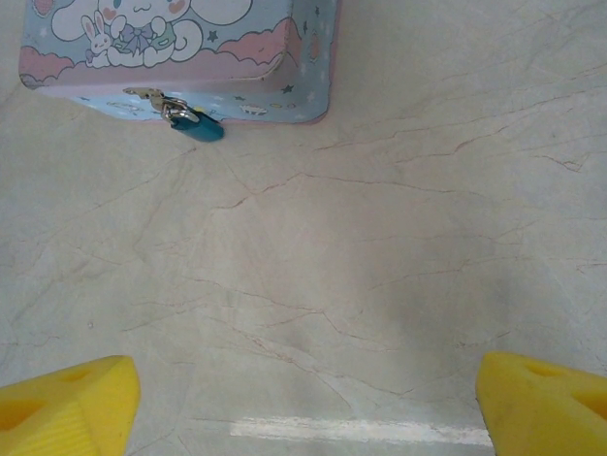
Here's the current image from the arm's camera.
The real-world distance between the spot at pixel <287, 395> and the padlock at <200, 128> is approximately 0.176 m.
In camera coordinates, the box at <189, 40> has a depth of 0.183 m.
From the camera's viewpoint, the closer of the spot at pixel <193, 195> and the spot at pixel <359, 424> is the spot at pixel <359, 424>.
From the viewpoint of this photo, the padlock at <200, 128> is 0.241 m away.
